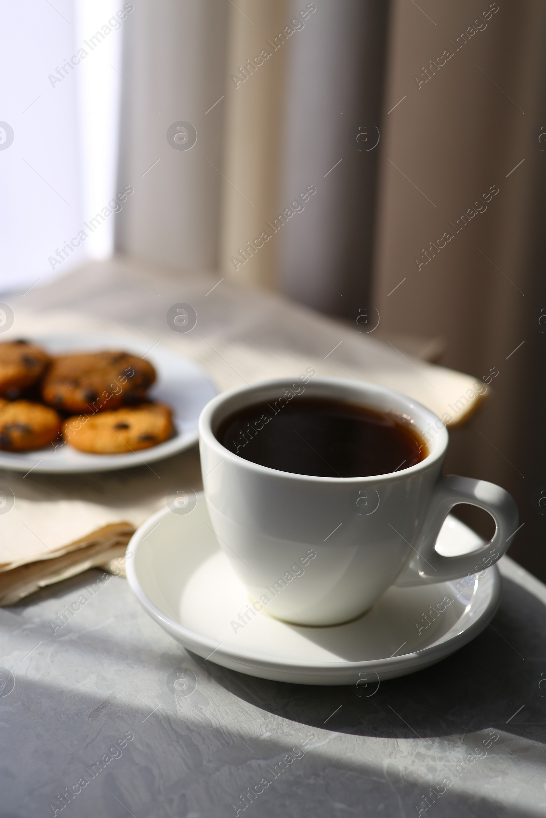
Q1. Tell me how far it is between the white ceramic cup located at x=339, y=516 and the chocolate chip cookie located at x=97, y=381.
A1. Somewhere around 8.7 in.

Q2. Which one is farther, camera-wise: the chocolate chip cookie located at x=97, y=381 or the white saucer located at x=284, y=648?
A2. My answer is the chocolate chip cookie.

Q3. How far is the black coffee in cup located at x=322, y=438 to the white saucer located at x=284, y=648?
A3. Roughly 3.3 in.

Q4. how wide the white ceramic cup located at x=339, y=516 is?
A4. My estimate is 3.6 in.

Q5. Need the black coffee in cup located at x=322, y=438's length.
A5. close to 3.3 in

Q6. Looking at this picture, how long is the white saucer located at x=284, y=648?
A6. That's around 5.2 in.

